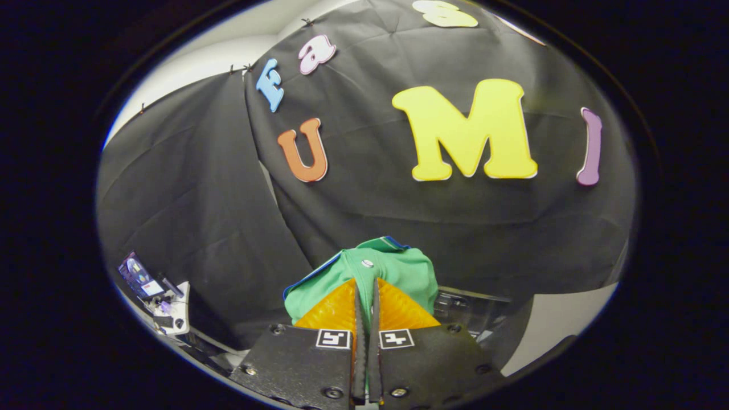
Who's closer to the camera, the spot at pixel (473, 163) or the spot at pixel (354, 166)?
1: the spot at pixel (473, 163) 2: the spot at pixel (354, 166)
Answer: 1: the spot at pixel (473, 163)
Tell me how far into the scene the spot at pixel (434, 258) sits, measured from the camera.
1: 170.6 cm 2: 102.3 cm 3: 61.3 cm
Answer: 3: 61.3 cm
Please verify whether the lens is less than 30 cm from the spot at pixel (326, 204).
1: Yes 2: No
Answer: 2: No
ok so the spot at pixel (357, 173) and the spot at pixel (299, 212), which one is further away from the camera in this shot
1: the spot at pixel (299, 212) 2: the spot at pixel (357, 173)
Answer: 1: the spot at pixel (299, 212)
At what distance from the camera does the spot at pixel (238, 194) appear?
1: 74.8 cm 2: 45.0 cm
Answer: 1: 74.8 cm
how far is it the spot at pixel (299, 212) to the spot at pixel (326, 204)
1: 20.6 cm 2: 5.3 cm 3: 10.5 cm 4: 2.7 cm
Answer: 1: 20.6 cm
